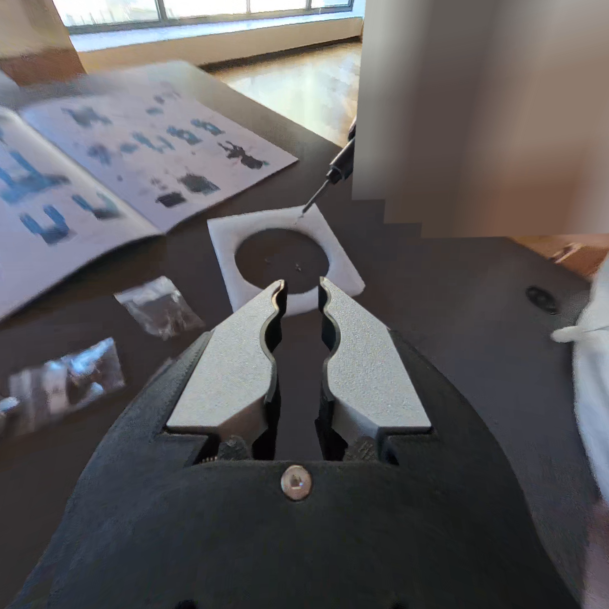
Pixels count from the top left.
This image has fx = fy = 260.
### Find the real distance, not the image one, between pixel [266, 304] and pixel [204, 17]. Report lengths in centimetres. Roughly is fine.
about 449 cm

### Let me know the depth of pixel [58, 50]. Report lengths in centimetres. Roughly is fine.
about 185 cm

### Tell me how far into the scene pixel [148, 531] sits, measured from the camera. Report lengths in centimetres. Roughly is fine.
about 4 cm

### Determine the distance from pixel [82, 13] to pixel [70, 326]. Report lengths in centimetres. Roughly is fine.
about 377 cm

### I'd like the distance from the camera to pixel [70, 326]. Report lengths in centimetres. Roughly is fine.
about 19 cm

